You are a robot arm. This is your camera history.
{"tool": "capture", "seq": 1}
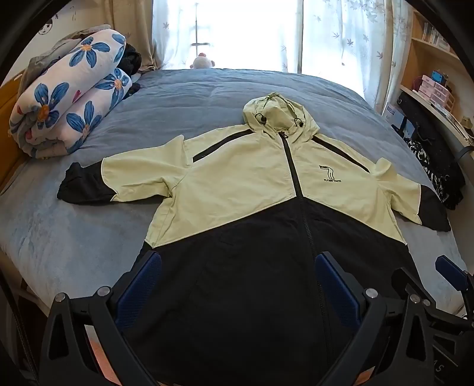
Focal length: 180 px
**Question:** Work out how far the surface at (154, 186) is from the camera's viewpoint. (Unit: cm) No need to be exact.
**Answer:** about 34 cm

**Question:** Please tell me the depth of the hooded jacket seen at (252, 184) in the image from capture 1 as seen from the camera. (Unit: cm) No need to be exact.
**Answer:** about 38 cm

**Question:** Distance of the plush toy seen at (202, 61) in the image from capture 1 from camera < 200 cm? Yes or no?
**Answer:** yes

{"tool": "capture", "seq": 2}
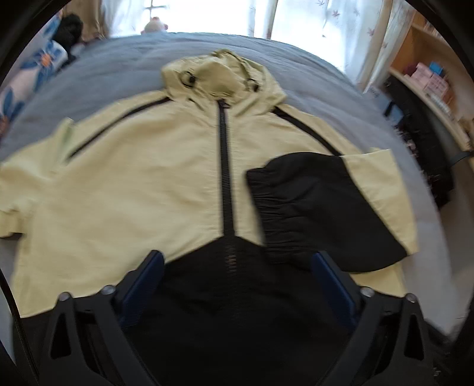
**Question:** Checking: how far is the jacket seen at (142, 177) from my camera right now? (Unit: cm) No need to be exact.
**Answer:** about 19 cm

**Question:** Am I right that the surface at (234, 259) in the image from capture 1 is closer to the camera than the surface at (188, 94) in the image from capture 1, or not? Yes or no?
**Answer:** yes

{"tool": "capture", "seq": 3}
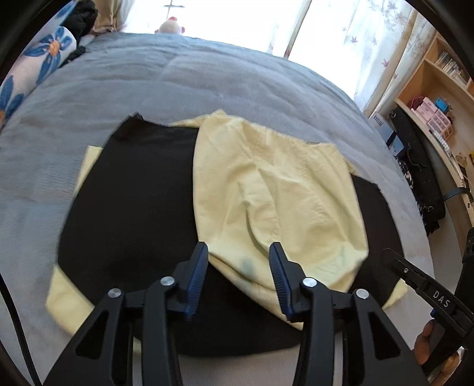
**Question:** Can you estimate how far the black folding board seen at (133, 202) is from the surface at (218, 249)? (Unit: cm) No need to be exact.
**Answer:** about 10 cm

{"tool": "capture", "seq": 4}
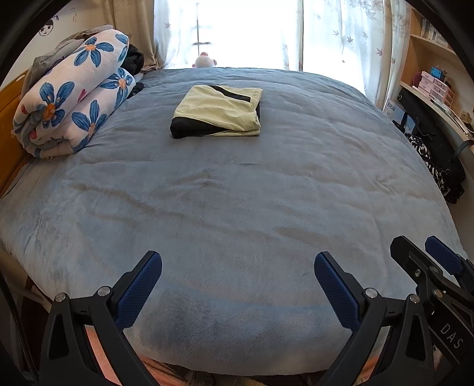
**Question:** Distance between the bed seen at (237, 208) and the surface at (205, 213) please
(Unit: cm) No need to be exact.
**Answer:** about 6 cm

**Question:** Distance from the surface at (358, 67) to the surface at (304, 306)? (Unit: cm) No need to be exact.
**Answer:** about 158 cm

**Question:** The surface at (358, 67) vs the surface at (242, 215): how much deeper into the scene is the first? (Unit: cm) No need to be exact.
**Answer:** about 53 cm

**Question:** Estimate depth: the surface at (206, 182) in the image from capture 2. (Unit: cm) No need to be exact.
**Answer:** about 20 cm

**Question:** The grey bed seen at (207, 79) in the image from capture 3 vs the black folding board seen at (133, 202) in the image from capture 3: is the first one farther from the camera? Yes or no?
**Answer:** yes

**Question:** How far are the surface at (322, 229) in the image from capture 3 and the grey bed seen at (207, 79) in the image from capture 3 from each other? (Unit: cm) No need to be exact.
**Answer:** about 42 cm

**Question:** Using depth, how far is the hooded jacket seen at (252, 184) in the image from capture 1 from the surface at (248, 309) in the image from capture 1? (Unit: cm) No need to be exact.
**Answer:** about 25 cm

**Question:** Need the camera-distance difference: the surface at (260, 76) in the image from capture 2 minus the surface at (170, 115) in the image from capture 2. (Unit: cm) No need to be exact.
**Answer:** about 10 cm

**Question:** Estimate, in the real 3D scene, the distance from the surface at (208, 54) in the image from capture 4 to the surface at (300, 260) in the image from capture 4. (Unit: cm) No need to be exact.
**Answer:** about 152 cm

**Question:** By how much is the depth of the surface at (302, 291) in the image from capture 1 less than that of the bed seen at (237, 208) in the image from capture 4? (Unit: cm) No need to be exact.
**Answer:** 11 cm

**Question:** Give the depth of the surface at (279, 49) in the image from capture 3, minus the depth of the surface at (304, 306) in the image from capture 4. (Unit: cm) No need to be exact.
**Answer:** 58 cm

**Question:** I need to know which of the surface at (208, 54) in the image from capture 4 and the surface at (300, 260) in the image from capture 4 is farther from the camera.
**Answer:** the surface at (208, 54) in the image from capture 4

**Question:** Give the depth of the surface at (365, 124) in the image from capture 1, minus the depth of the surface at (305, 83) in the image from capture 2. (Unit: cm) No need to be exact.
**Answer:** 19 cm

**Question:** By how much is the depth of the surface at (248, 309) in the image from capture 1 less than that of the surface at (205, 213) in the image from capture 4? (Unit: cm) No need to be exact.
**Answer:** 12 cm

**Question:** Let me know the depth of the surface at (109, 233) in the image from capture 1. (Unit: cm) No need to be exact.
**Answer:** about 29 cm

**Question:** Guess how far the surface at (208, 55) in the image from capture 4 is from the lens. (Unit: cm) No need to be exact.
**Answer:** about 108 cm

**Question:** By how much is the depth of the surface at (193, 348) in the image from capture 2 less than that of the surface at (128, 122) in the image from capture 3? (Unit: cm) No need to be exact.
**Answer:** 11 cm

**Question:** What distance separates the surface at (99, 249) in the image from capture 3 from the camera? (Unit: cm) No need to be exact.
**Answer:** about 13 cm

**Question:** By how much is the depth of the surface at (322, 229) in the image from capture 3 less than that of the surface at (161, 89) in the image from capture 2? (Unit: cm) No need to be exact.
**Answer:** 9 cm

